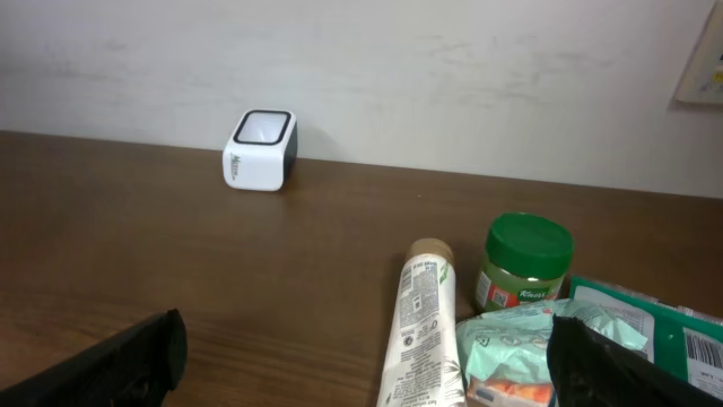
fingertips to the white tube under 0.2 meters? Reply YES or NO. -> YES
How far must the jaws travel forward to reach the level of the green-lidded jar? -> Looking down the gripper's axis, the fingertips are behind the green-lidded jar by 0.18 meters.
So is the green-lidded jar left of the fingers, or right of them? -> Measured against the claw, the green-lidded jar lies right.
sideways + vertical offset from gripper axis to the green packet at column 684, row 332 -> The alignment correction needed for the green packet at column 684, row 332 in the gripper frame is 0.27 meters right and 0.15 meters down.
